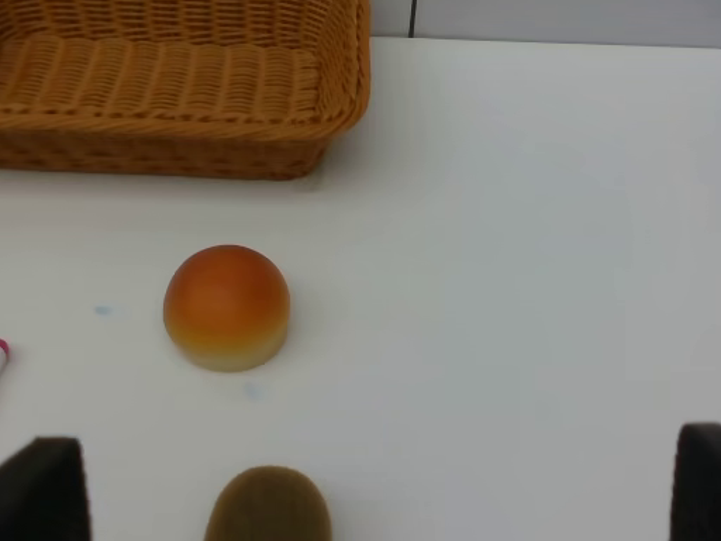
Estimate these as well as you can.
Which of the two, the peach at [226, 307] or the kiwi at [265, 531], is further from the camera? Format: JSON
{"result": "peach"}

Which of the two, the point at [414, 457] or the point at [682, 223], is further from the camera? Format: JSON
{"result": "point at [682, 223]"}

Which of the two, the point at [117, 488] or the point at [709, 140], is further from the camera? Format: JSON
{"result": "point at [709, 140]"}

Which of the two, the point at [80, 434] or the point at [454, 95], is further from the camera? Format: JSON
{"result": "point at [454, 95]"}

